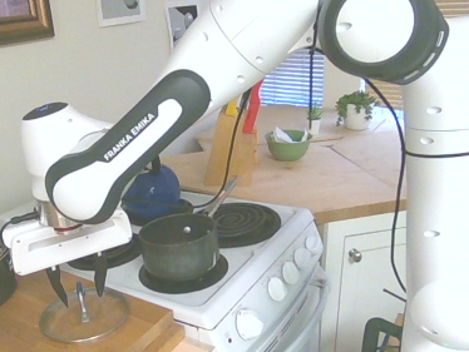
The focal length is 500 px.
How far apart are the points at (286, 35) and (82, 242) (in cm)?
45.5
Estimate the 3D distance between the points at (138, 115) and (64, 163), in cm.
11.7
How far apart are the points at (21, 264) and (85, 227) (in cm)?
11.5
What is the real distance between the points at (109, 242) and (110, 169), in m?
0.253
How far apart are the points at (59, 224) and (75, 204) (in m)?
0.147
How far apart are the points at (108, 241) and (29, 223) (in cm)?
13.3
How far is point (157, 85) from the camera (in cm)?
58.2
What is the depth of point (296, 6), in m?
0.539
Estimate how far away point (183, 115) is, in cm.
58.2
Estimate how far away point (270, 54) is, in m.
0.572
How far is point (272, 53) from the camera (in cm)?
57.2
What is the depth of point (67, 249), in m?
0.814
